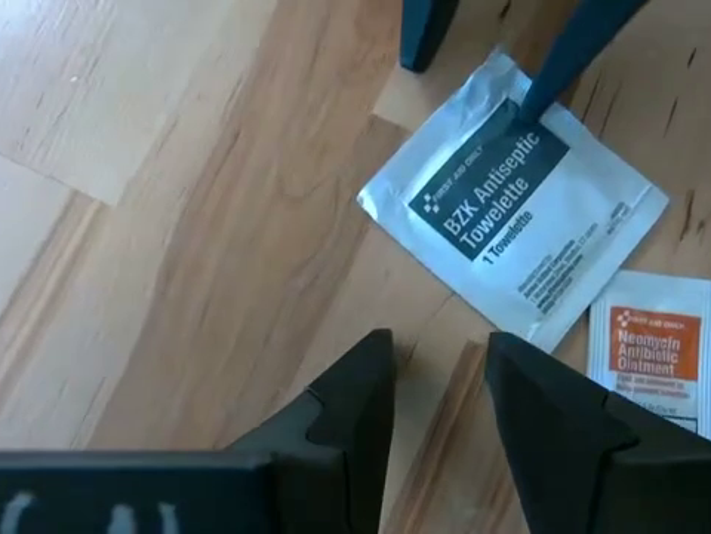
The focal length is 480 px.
If this image had been mistakenly mirrored left-to-right, on which side of the smaller orange-marked ointment packet located at [656, 349] would the white towelette packet located at [522, 208] appear, right or left?
right
Should I tell a person facing the camera to turn to their left from the smaller orange-marked ointment packet located at [656, 349] to find the white towelette packet located at [522, 208]?
no
